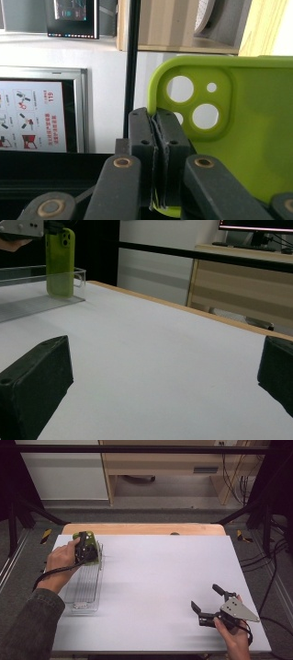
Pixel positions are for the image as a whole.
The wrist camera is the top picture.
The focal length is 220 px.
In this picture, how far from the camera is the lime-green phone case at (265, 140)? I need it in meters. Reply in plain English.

Seen from the camera, the lime-green phone case at (265, 140) lies at a depth of 0.098 m.

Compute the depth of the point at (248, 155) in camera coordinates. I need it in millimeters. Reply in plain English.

The point at (248, 155) sits 100 mm from the camera.

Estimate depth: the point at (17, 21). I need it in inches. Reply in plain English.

In this image, the depth of the point at (17, 21) is roughly 64.7 in.

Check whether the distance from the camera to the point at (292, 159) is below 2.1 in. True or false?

False

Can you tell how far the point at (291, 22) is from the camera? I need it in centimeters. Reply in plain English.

The distance from the camera to the point at (291, 22) is 23.5 cm.

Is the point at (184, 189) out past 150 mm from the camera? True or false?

False

